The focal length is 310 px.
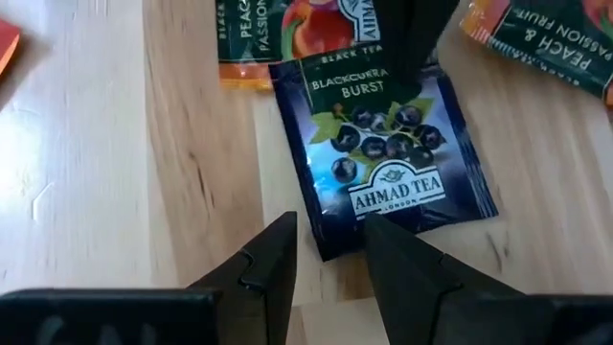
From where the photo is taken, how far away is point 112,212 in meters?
0.12

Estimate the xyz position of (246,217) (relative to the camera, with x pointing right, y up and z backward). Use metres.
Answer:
(-0.023, -0.015, -0.114)

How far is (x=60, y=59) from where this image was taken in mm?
128

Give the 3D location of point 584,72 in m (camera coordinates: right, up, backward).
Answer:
(0.099, 0.037, -0.110)

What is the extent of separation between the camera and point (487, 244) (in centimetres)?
10.8

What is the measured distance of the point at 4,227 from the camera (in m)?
0.12

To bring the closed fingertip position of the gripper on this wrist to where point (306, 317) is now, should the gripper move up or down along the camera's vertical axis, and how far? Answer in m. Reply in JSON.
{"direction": "down", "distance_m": 0.030}

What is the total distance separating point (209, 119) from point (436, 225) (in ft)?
0.30

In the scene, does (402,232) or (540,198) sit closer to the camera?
(402,232)

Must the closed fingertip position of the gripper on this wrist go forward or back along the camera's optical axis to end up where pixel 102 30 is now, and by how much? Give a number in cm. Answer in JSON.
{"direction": "forward", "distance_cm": 1.9}

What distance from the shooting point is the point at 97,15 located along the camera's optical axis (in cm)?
13.0

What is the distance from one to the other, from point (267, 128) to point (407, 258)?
7.1 cm

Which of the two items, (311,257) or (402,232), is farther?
(311,257)

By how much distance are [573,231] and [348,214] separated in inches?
3.13

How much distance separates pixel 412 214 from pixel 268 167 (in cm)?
5.4

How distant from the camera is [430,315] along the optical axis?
6.3 centimetres

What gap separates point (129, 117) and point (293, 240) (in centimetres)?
8.6

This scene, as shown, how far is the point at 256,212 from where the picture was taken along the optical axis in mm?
114

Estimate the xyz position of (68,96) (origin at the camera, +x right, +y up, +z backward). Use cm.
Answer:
(-9.8, 3.2, -12.5)

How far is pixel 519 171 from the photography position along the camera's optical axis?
112 millimetres

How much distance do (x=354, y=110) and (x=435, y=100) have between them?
0.098 ft

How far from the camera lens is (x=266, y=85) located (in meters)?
0.12

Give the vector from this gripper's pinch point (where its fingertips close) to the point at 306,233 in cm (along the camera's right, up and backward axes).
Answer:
(-1.1, -0.2, -0.2)

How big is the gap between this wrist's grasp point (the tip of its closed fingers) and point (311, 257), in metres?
0.01

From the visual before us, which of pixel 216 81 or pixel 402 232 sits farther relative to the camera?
pixel 216 81
